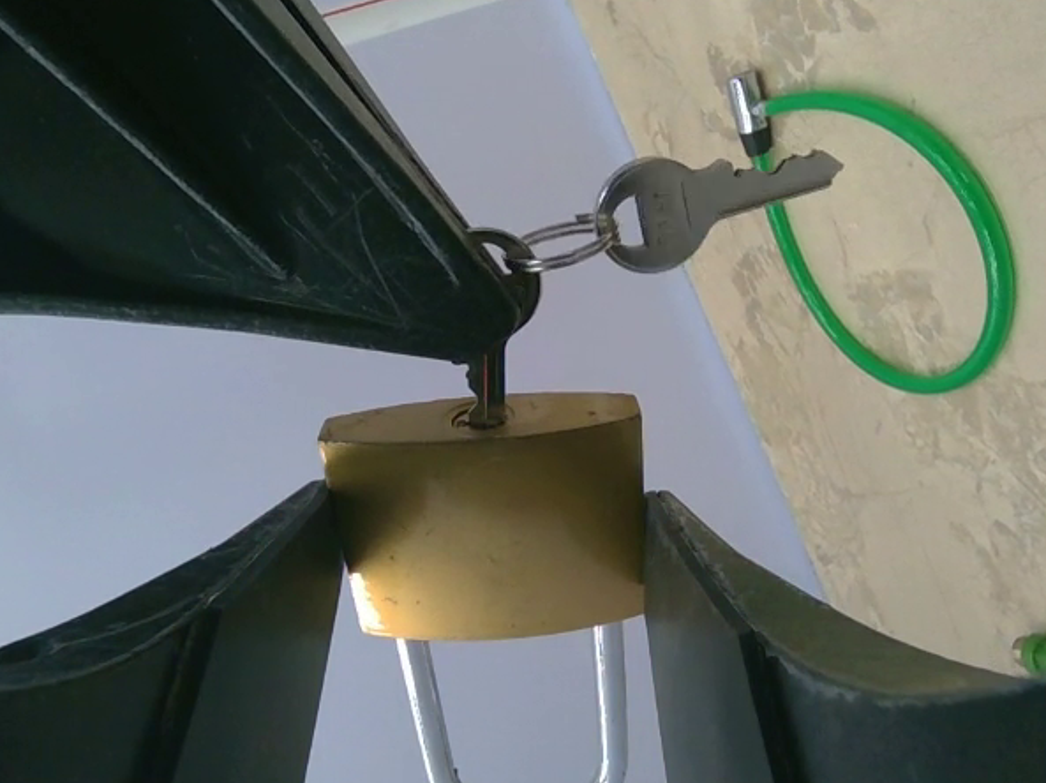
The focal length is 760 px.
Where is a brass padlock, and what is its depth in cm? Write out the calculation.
Position in the image: (493, 519)
Edges: (341, 531), (642, 505)
Size in the image = √((642 - 341)² + (531 - 505)²) = 302 px
True size ≈ 5.3 cm
Depth = focal length · true size / size in the image = 760 · 5.3 / 302 = 13.3 cm
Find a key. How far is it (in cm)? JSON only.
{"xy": [685, 196], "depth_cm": 12.9}
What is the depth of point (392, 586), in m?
0.131
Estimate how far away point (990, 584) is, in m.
0.526
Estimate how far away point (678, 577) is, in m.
0.105
